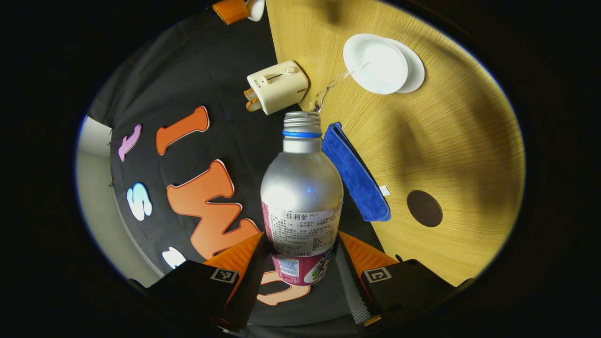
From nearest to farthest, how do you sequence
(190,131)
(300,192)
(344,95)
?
(300,192), (344,95), (190,131)

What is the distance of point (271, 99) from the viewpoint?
35.1cm

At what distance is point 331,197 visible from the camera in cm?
9.4

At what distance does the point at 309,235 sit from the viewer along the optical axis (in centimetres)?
9.4

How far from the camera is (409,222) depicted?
23.9 cm

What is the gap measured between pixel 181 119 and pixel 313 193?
0.643m

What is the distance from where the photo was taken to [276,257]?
0.112m

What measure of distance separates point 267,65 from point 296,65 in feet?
0.711

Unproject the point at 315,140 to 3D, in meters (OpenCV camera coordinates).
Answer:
(0.010, -0.024, 0.096)

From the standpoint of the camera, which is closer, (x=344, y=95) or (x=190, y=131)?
(x=344, y=95)

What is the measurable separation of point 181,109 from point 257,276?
660 millimetres

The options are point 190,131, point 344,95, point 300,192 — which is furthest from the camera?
point 190,131

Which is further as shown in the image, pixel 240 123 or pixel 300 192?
pixel 240 123

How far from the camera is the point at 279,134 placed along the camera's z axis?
0.533 metres

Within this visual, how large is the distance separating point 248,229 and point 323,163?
0.491 metres

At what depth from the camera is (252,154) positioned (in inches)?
20.28

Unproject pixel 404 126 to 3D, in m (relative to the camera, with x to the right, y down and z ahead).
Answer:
(0.150, -0.076, 0.169)

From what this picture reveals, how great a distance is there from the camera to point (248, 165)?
508 millimetres

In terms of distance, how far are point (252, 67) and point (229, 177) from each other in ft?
1.598

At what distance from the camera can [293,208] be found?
8.8 centimetres

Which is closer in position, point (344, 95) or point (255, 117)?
point (344, 95)

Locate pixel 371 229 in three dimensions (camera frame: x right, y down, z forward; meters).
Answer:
(0.284, 0.258, 0.511)

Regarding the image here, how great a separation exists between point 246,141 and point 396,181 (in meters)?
0.495
